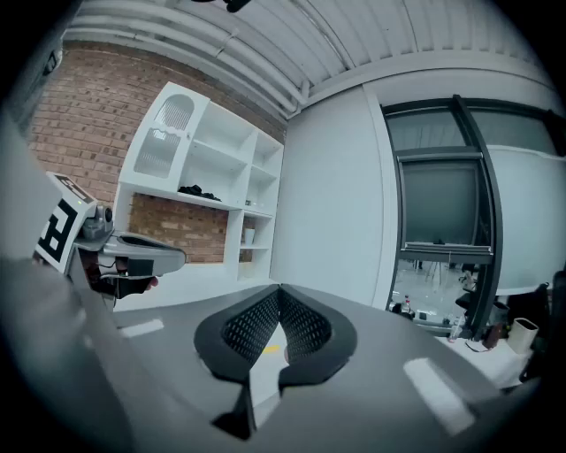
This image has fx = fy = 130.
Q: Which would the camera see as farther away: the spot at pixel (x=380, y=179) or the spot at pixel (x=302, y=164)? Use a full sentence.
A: Of the pair the spot at pixel (x=380, y=179) and the spot at pixel (x=302, y=164), the one farther out is the spot at pixel (x=302, y=164).
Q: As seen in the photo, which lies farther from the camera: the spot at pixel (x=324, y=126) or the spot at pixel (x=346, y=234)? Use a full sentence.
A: Between the spot at pixel (x=324, y=126) and the spot at pixel (x=346, y=234), the greater distance from the camera belongs to the spot at pixel (x=324, y=126).
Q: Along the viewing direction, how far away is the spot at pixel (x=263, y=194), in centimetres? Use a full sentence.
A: The z-distance from the camera to the spot at pixel (x=263, y=194) is 116.5cm.
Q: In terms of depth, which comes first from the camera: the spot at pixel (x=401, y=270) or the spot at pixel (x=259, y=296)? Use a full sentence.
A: Of the spot at pixel (x=401, y=270) and the spot at pixel (x=259, y=296), nearest the camera position is the spot at pixel (x=259, y=296).
